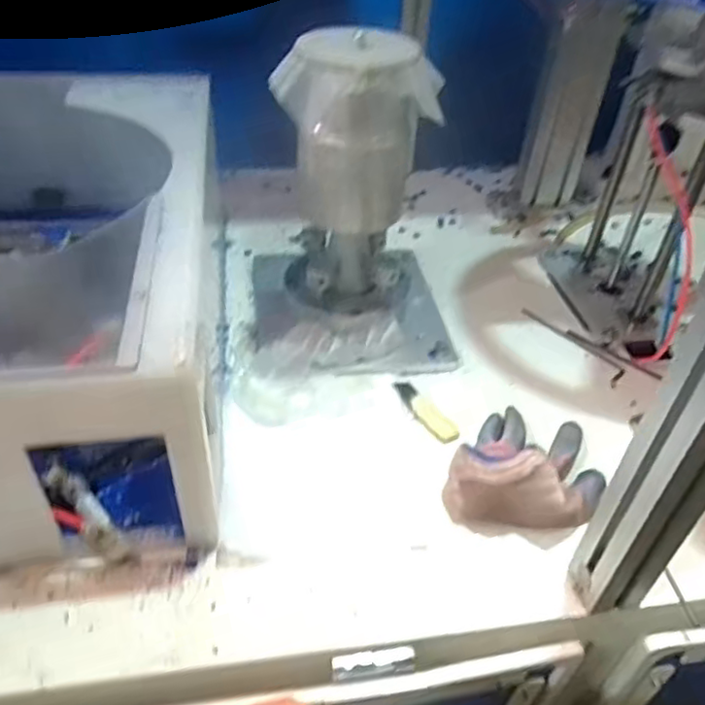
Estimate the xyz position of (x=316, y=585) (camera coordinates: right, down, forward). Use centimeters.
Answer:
(-2.8, 17.6, 47.3)

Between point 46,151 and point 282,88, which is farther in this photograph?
point 46,151

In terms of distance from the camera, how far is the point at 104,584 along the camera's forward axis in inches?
18.36

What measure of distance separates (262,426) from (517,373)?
0.285 metres

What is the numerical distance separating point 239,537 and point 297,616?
7.8 cm

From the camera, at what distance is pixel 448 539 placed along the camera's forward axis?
1.663 ft

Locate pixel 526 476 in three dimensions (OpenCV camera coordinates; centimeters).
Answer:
(13.4, 9.5, 48.1)

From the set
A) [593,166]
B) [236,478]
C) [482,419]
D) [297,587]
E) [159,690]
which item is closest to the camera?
[159,690]

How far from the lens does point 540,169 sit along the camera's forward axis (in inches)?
35.50

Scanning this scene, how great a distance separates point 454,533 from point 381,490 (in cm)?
7.2

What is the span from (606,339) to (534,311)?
0.092 meters

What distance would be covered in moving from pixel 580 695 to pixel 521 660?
135 millimetres

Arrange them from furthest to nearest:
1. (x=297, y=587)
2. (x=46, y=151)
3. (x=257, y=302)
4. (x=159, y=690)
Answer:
(x=46, y=151) → (x=257, y=302) → (x=297, y=587) → (x=159, y=690)

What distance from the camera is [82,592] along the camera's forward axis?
460 millimetres

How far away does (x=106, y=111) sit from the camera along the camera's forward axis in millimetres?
702

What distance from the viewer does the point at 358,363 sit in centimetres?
64.1

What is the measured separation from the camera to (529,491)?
0.481 m

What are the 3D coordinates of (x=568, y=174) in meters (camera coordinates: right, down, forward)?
(0.313, -0.258, 0.907)

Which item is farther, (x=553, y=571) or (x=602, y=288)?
(x=602, y=288)

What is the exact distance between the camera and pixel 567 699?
1.828ft

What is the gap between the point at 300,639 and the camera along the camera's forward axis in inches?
17.48

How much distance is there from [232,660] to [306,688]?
0.054 meters
